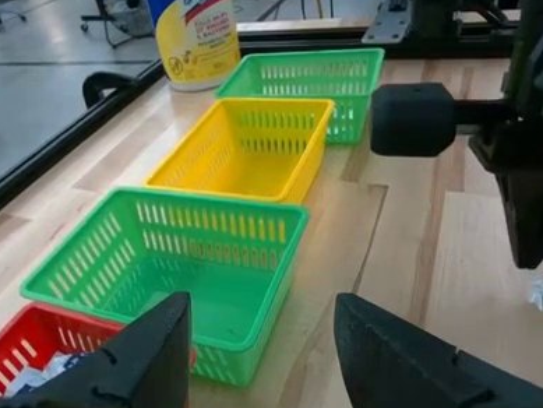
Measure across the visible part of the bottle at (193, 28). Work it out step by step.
Physical size ≈ 10.3 cm
Endpoints: (156, 36), (235, 19)
Size in pixels = √((235 − 156)² + (36 − 19)²) = 81 px
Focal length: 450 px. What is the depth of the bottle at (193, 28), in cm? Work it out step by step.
Depth = focal length × physical size ÷ size in pixels = 450 × 10.3 ÷ 81 = 57.2 cm
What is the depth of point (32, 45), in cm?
421.6
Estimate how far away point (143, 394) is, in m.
0.066
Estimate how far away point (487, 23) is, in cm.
55.6
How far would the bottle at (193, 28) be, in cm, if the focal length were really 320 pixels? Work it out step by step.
Depth = focal length × physical size ÷ size in pixels = 320 × 10.3 ÷ 81 = 40.7 cm
